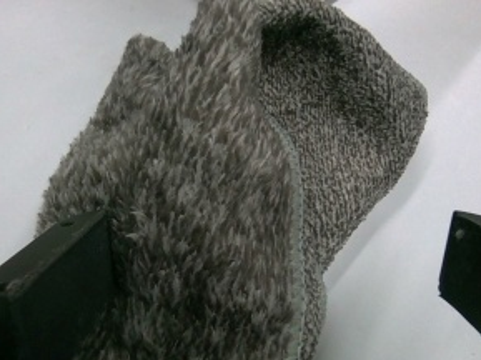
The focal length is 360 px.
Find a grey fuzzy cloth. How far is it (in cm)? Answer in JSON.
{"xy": [238, 155], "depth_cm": 9.6}
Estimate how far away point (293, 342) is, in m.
0.10
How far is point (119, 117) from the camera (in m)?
0.14
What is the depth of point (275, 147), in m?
0.11
